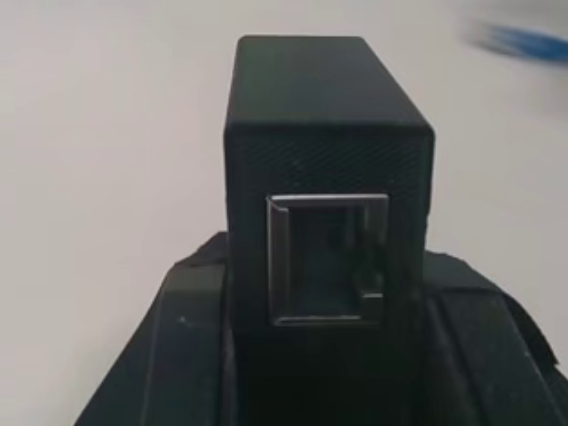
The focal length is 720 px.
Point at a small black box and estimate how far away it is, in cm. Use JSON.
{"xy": [327, 144], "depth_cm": 6.9}
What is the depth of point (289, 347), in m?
0.072
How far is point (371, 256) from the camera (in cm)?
7.0
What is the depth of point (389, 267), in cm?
7.0
